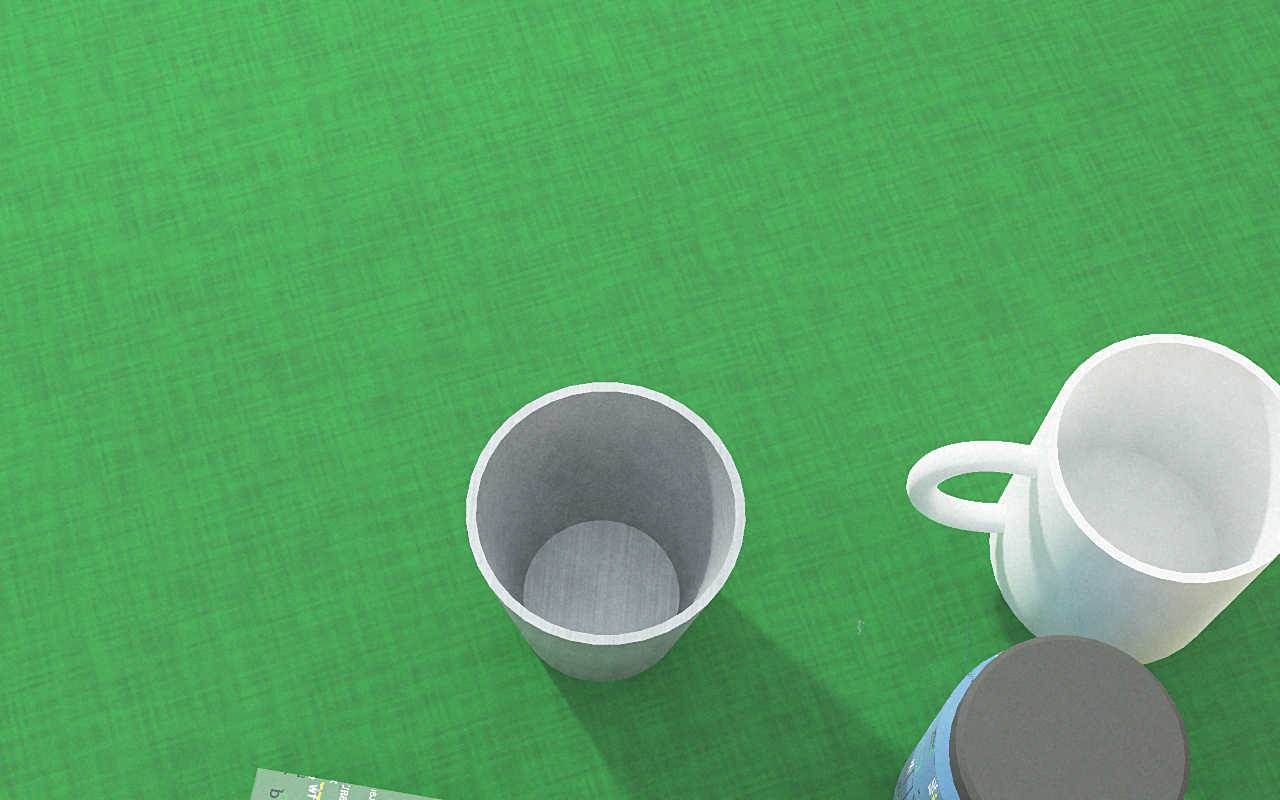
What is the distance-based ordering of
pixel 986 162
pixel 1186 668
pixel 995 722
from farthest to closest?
pixel 986 162
pixel 1186 668
pixel 995 722

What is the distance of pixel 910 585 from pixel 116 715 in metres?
0.274

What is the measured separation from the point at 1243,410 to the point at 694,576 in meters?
0.187

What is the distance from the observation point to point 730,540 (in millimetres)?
612

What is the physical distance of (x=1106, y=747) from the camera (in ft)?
1.853

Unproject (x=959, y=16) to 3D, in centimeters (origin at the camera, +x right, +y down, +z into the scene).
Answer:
(12.6, -15.2, 79.1)

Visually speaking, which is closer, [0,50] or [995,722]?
[995,722]

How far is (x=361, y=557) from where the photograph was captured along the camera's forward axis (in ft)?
2.274

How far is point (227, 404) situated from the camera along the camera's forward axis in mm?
714

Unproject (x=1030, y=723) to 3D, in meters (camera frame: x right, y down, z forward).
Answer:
(0.111, 0.092, 0.567)

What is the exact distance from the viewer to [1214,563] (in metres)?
0.699

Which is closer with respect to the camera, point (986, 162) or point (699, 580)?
point (699, 580)

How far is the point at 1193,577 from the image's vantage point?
60.3 centimetres

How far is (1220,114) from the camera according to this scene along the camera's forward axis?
2.550ft

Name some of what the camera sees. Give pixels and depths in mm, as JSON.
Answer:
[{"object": "cup", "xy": [605, 525], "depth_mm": 697}]

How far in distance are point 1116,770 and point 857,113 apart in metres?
0.304

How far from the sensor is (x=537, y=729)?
67.1cm

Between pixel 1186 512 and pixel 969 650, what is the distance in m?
0.094
